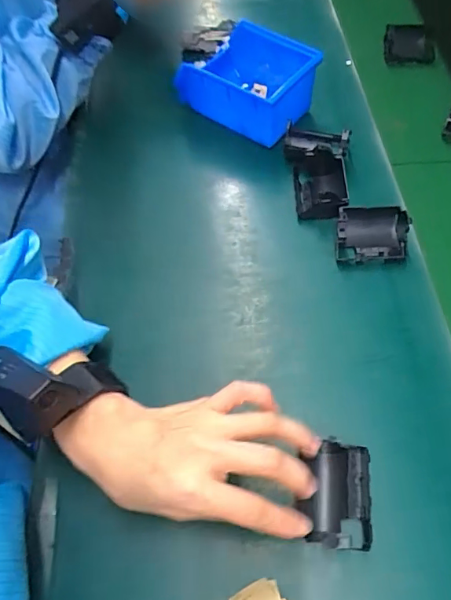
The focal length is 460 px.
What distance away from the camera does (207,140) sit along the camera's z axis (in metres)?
0.568

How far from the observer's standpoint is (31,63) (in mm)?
508

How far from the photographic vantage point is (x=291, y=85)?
19.32 inches

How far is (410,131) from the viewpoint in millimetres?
564

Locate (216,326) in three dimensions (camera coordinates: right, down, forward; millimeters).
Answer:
(-6, 24, 425)

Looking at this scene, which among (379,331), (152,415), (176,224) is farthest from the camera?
(176,224)

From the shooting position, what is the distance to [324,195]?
455 mm

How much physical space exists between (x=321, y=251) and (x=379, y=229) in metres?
0.063

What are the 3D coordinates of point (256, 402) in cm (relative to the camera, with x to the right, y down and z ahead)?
(2.2, 6.7, 30.2)

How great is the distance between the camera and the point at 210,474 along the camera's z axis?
273 millimetres

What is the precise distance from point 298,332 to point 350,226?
0.411ft

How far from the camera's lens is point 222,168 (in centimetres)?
54.6

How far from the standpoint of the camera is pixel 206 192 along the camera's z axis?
20.28 inches

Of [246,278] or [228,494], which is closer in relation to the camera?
[228,494]

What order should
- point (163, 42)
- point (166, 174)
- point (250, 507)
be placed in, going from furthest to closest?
point (163, 42)
point (166, 174)
point (250, 507)

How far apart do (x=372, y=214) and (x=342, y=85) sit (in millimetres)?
252

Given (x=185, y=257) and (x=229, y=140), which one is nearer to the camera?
(x=185, y=257)

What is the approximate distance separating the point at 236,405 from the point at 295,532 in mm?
87

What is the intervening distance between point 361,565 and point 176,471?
0.171 metres

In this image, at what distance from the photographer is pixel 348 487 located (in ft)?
1.113

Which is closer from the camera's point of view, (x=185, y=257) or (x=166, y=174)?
(x=185, y=257)

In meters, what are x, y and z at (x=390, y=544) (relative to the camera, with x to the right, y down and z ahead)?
(0.125, 0.184, 0.333)

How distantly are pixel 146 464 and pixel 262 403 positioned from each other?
79 mm
